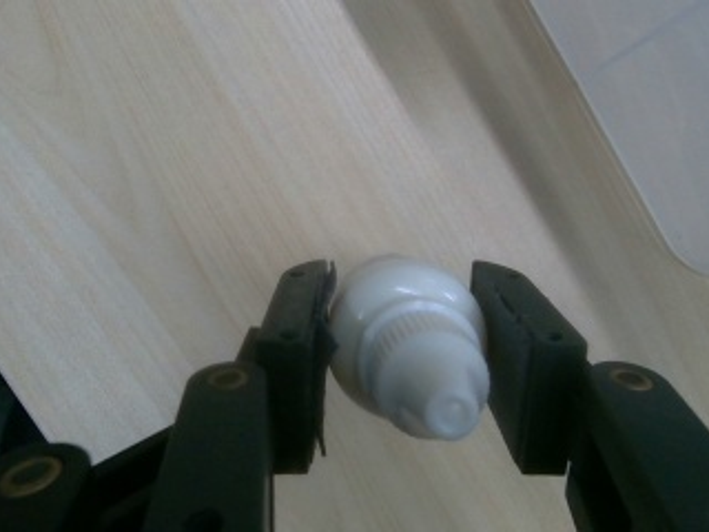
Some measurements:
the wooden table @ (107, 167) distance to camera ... 0.154 m
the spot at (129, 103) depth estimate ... 0.154 m
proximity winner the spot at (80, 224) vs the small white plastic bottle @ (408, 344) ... the small white plastic bottle @ (408, 344)
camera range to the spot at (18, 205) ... 0.152 m
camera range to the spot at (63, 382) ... 0.156 m
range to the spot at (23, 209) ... 0.153 m
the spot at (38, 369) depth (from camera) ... 0.155 m
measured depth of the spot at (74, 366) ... 0.156 m
